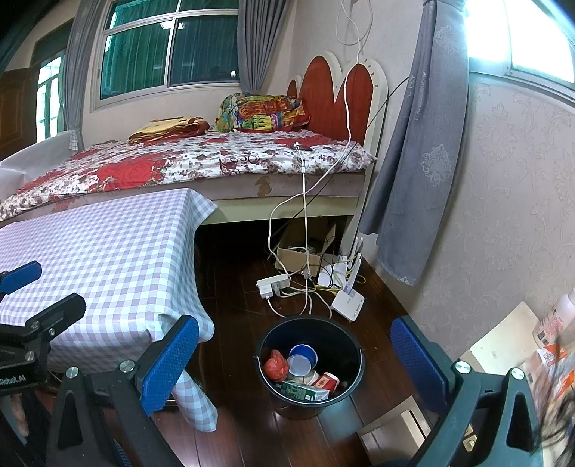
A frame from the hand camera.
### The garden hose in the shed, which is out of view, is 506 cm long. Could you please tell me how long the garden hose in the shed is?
The garden hose in the shed is 506 cm long.

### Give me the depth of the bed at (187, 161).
70.9 cm.

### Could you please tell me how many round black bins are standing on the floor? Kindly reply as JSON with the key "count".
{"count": 1}

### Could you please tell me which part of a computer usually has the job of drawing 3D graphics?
The graphics card (GPU)

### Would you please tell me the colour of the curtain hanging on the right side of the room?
The curtain on the right is grey.

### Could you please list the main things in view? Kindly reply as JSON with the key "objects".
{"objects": ["bed", "pillow", "checked cloth", "curtains", "windows", "power strip", "cables", "bin", "wooden floor", "gripper fingers"]}

